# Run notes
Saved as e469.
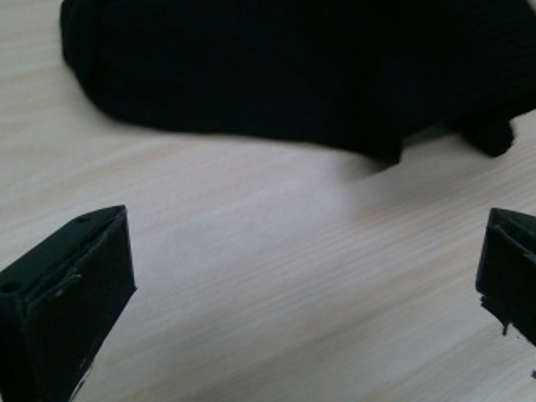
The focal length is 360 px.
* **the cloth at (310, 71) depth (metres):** 0.179
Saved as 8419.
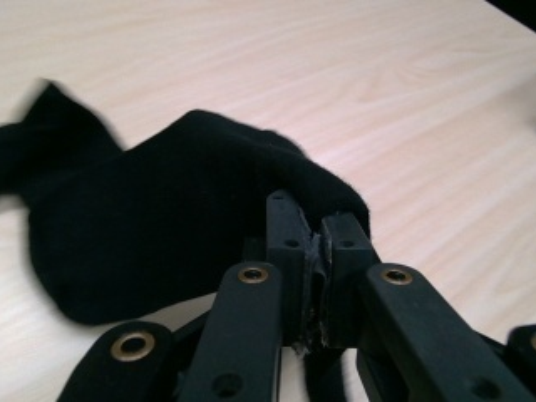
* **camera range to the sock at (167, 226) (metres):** 0.181
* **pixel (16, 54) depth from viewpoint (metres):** 0.283
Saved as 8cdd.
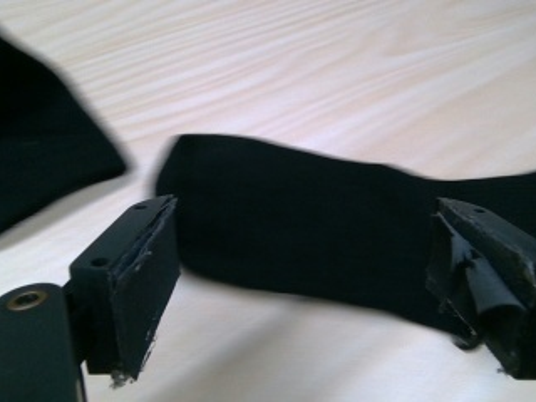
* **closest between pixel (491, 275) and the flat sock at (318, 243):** pixel (491, 275)
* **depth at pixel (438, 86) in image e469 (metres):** 0.137
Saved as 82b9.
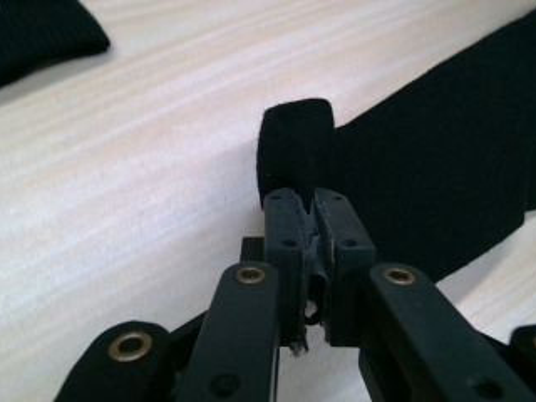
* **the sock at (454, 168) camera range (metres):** 0.162
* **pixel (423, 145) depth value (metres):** 0.165
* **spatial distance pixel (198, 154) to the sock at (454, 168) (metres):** 0.114
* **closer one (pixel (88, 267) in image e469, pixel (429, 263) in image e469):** pixel (88, 267) in image e469
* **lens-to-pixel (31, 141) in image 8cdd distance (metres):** 0.165
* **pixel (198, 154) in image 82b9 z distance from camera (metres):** 0.154
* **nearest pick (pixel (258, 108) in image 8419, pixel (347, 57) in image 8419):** pixel (258, 108) in image 8419
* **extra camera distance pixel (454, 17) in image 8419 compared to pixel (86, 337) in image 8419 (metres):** 0.252
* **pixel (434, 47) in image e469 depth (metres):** 0.138
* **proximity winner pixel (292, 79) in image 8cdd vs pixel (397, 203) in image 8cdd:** pixel (397, 203) in image 8cdd
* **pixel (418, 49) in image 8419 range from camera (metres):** 0.377
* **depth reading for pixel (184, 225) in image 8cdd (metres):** 0.168
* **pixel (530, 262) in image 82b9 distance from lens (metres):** 0.152
